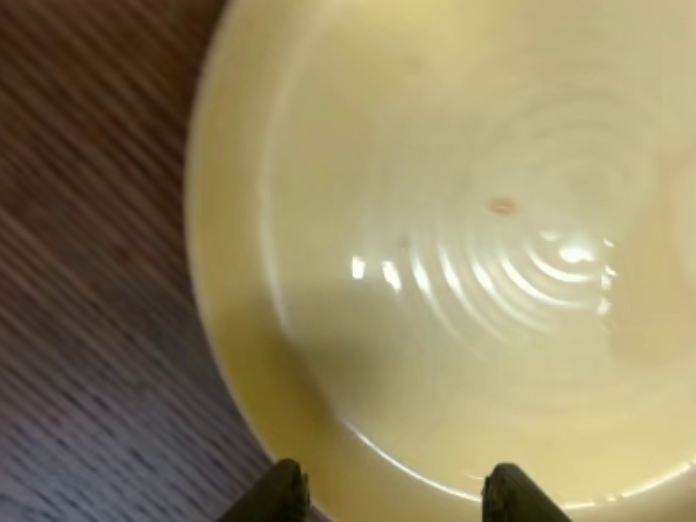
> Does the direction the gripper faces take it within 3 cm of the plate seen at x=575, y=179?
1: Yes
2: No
2: No
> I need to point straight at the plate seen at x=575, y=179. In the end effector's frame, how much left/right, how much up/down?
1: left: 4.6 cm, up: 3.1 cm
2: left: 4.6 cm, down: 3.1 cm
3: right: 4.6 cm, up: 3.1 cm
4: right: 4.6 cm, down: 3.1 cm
3: right: 4.6 cm, up: 3.1 cm
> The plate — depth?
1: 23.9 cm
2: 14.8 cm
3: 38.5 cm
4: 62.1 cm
2: 14.8 cm
